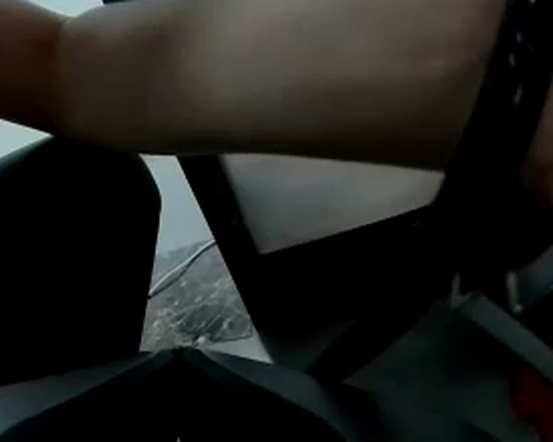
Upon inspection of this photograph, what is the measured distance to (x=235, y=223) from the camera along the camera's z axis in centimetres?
46.0

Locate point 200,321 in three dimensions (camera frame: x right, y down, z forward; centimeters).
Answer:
(-15.5, 22.0, 63.0)

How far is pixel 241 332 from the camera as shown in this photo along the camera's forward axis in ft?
1.901

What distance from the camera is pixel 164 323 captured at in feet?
2.132

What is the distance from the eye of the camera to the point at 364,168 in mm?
455

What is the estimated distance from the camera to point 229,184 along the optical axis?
0.441m

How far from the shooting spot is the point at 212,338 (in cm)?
58.2

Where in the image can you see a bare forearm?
(309,55)

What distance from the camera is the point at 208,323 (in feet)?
2.033

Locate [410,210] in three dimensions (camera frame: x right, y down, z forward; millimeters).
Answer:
(214, -14, 494)

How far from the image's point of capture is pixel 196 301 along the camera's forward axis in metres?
0.690
